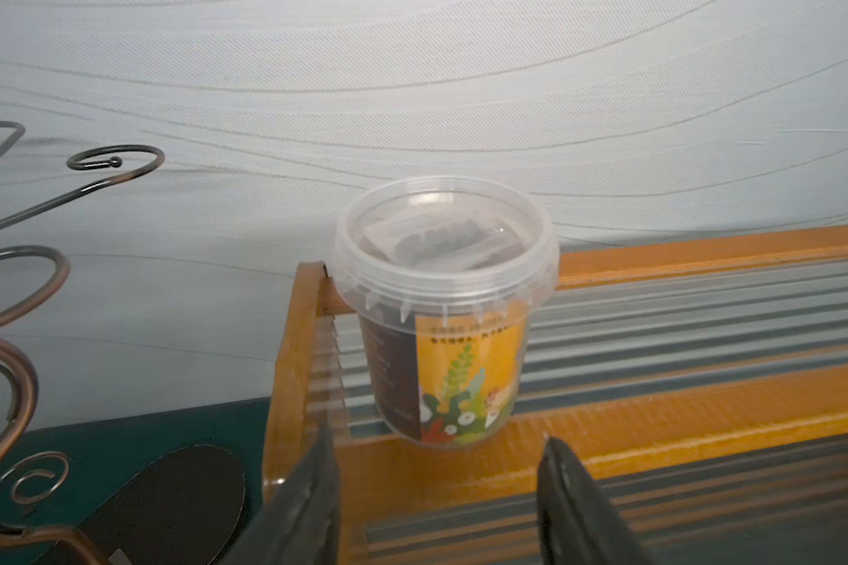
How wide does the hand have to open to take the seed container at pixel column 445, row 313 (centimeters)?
roughly 5.6 centimeters

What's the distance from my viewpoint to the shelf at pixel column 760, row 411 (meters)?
roughly 0.150 meters

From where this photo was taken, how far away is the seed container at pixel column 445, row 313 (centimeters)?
roughly 11.1 centimeters

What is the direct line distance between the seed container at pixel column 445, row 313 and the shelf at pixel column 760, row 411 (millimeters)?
roughly 125 millimeters

